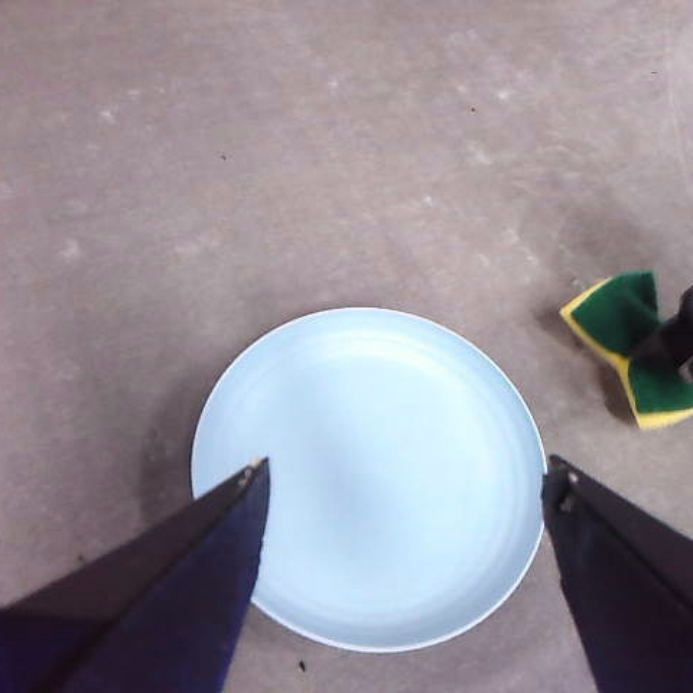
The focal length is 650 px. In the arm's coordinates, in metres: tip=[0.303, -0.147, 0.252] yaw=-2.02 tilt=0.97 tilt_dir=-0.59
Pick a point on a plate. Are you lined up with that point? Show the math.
Plate: pixel (399, 441)
Spot straight below the gripper: (314, 673)
Offset right in the picture ~ 0.041 m
Offset up in the picture ~ 0.126 m
Picture right, in the arm's axes = (cos(yaw), sin(yaw)) = (cos(-2.02), sin(-2.02)) = (-0.434, -0.901)
Picture up, in the arm's axes = (-sin(yaw), cos(yaw)) = (0.901, -0.434)
Move = offset right * picture right + offset up * picture up = 0.041 * (-0.434, -0.901) + 0.126 * (0.901, -0.434) = (0.096, -0.092) m
Target = tip + move = (0.303, -0.147) + (0.096, -0.092) = (0.399, -0.239) m
Distance to move = sqrt(0.096**2 + (-0.092)**2) = 0.133 m
Lined up (within 0.02 m)? 0.133 >= 0.02, so no
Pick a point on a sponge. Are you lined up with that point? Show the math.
Sponge: pixel (614, 316)
Spot straight below the gripper: (314, 673)
Offset right in the picture ~ 0.185 m
Offset up in the picture ~ 0.219 m
Picture right, in the arm's axes = (cos(yaw), sin(yaw)) = (cos(-2.02), sin(-2.02)) = (-0.434, -0.901)
Picture up, in the arm's axes = (-sin(yaw), cos(yaw)) = (0.901, -0.434)
Move = offset right * picture right + offset up * picture up = 0.185 * (-0.434, -0.901) + 0.219 * (0.901, -0.434) = (0.117, -0.262) m
Target = tip + move = (0.303, -0.147) + (0.117, -0.262) = (0.420, -0.409) m
Distance to move = sqrt(0.117**2 + (-0.262)**2) = 0.287 m
Lined up (within 0.02 m)? 0.287 >= 0.02, so no
